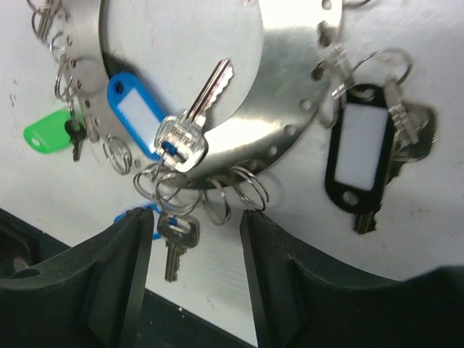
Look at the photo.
Please say which is closer to the gripper's fingertips: the green tag or the black-tagged key located at (77,131).
The black-tagged key.
The green tag doesn't move. Which way, right or left, does the silver key located at (178,228) need to travel in the image to reach it?
Left.
Down or up in the picture: which way must the green tag go to end up at the silver key located at (178,228)?
Down.
